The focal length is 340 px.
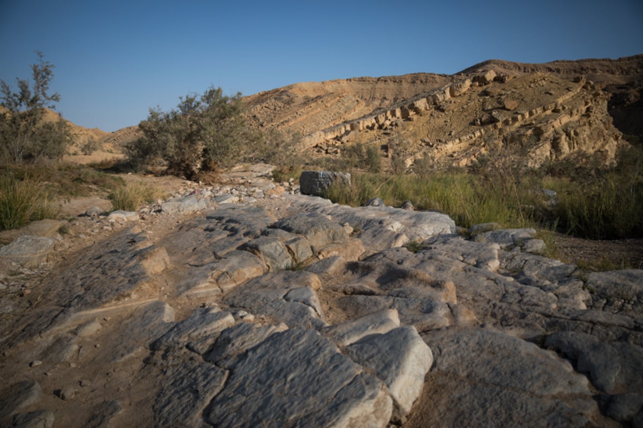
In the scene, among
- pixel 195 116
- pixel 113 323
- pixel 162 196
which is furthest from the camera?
pixel 195 116

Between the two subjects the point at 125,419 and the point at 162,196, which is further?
the point at 162,196

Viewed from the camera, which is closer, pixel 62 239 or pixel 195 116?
pixel 62 239

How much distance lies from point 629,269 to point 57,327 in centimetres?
432

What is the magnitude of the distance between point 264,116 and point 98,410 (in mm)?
26593

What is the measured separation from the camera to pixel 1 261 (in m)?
3.29

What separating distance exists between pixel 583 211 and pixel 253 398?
16.9 feet

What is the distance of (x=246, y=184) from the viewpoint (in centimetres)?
829

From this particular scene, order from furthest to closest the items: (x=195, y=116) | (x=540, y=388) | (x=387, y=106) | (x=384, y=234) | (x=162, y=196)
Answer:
(x=387, y=106) → (x=195, y=116) → (x=162, y=196) → (x=384, y=234) → (x=540, y=388)

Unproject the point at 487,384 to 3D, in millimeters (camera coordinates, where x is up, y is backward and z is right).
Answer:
(-879, -1752, 854)

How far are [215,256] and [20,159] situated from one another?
1033 centimetres

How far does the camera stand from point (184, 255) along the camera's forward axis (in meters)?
3.66

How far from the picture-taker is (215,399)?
5.65 feet

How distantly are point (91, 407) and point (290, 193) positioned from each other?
5.59m

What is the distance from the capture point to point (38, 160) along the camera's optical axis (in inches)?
407

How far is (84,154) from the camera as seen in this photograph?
1694 centimetres

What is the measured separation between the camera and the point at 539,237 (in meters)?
3.70

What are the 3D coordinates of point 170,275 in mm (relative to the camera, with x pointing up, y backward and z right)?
(-575, -3174, -1402)

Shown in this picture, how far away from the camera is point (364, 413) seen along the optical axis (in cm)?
153

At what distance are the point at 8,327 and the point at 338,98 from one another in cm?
2715

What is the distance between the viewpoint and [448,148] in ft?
65.6

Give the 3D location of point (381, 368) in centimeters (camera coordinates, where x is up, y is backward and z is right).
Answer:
(-79, -175, 31)

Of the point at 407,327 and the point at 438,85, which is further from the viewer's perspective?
the point at 438,85
